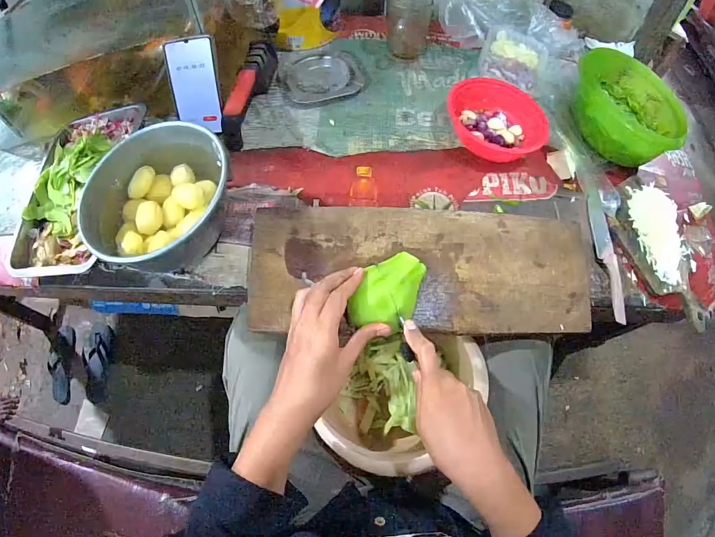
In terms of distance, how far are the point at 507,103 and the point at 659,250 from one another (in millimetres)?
332

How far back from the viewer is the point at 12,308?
1.12m

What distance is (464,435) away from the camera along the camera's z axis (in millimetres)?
313

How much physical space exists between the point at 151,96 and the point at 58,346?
3.396 feet

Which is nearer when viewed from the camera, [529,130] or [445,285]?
[445,285]

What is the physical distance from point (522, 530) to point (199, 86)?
2.168 feet

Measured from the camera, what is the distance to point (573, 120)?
57.0 centimetres

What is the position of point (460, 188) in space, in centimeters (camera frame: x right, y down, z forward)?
(14.3, -11.3, 52.8)

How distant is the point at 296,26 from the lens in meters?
0.58

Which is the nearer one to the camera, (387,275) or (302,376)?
(302,376)

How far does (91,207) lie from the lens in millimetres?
412

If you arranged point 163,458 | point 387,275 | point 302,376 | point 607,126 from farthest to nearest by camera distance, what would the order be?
point 163,458 → point 607,126 → point 387,275 → point 302,376

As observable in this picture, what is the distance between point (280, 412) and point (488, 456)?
0.639 ft

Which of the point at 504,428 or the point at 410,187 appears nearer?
the point at 504,428

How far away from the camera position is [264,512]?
344 millimetres

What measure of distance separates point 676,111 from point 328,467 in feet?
2.68

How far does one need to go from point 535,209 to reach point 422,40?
1.213ft

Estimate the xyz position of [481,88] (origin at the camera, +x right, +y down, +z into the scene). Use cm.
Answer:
(19.3, -28.6, 54.8)

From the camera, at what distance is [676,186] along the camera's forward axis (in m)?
0.55

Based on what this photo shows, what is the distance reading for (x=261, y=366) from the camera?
1.509ft

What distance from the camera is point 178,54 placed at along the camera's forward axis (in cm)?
44.8

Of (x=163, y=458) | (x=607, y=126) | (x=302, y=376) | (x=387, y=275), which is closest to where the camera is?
(x=302, y=376)

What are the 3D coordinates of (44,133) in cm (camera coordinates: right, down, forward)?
(-63.2, -29.2, 57.2)
